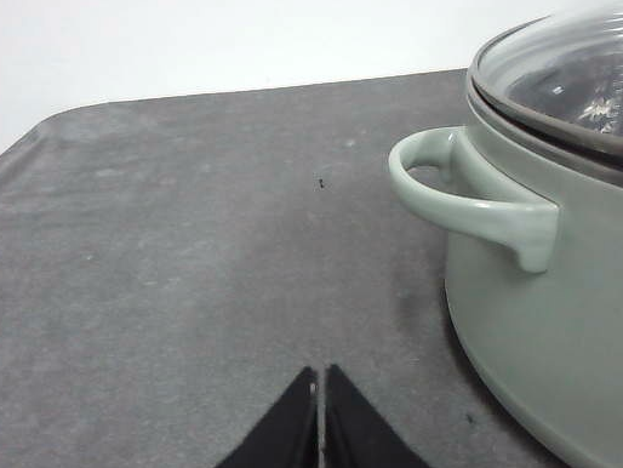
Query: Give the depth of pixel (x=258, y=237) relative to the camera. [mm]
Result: Roughly 422 mm from the viewpoint.
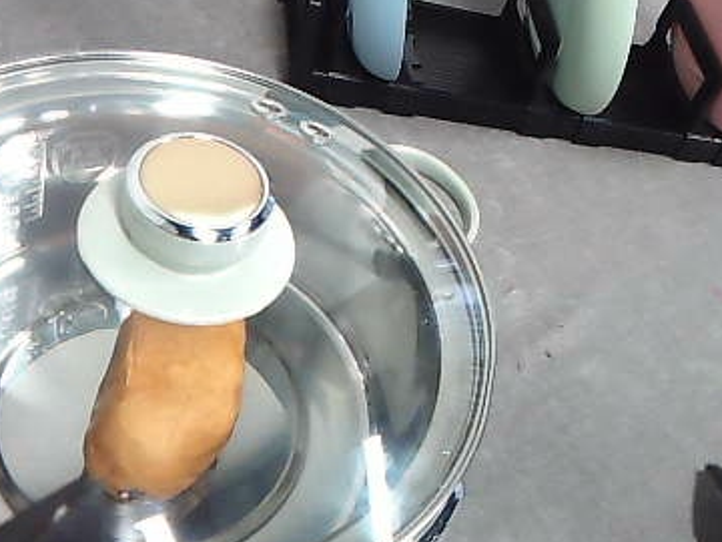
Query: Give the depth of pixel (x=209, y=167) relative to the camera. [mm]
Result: Roughly 297 mm from the viewpoint.
